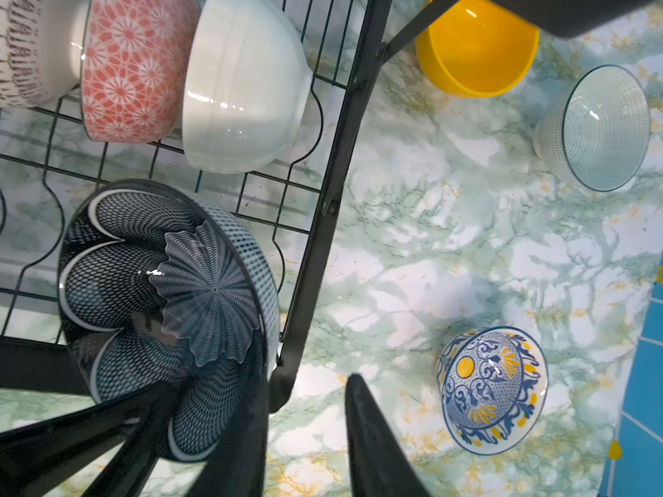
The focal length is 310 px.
Which gripper-frame move puts the fingers right at the pink bowl at (143, 19)?
Options: 3.1 inches to the left, 4.0 inches up and 4.5 inches forward | 3.1 inches to the left, 4.0 inches down and 4.5 inches forward | 3.1 inches to the right, 4.0 inches up and 4.5 inches forward | 3.1 inches to the right, 4.0 inches down and 4.5 inches forward
Answer: 3.1 inches to the left, 4.0 inches up and 4.5 inches forward
Which gripper-frame move puts the fingers right at the cream-white bowl at (249, 74)?
Options: 1.1 inches to the right, 3.1 inches down and 4.7 inches forward | 1.1 inches to the left, 3.1 inches down and 4.7 inches forward | 1.1 inches to the right, 3.1 inches up and 4.7 inches forward | 1.1 inches to the left, 3.1 inches up and 4.7 inches forward
Answer: 1.1 inches to the left, 3.1 inches up and 4.7 inches forward
